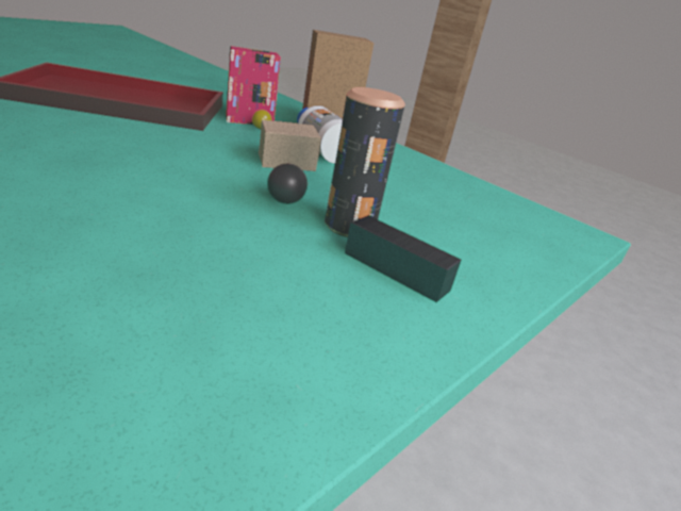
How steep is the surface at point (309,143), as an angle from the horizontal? around 90 deg
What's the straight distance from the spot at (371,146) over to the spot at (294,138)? around 0.189 metres
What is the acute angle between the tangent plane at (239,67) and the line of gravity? around 0 deg
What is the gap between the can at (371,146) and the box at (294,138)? around 0.125 metres
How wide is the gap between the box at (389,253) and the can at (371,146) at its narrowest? around 0.010 metres
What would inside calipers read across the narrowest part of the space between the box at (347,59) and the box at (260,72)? around 0.049 metres
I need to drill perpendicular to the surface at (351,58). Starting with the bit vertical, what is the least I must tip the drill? around 90 deg
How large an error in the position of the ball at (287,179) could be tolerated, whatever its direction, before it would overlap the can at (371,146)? around 0.031 metres
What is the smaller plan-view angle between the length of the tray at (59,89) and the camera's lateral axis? around 2 deg
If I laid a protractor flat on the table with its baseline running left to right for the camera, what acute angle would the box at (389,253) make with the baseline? around 38 deg
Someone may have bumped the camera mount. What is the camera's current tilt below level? around 29 deg
